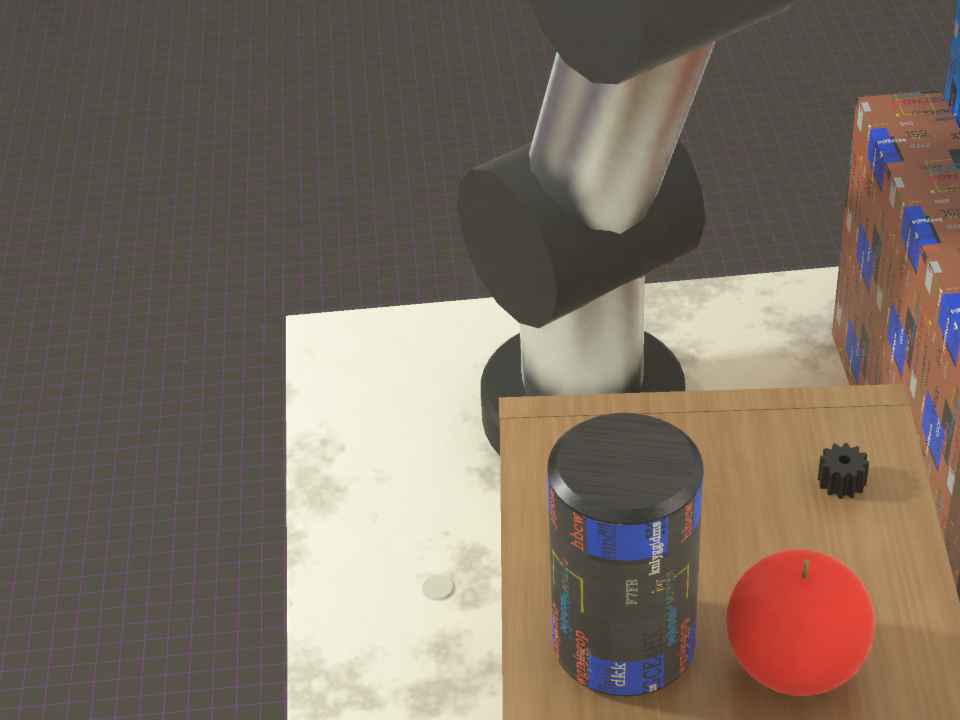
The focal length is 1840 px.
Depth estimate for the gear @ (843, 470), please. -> Approximately 91.3 centimetres.
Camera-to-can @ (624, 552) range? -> Approximately 76.6 centimetres.
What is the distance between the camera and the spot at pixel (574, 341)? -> Approximately 114.7 centimetres.
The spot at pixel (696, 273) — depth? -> Approximately 278.4 centimetres.
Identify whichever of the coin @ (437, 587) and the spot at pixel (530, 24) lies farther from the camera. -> The spot at pixel (530, 24).
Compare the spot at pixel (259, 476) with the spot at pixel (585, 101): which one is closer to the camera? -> The spot at pixel (585, 101).
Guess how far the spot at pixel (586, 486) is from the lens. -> Approximately 76.5 centimetres.
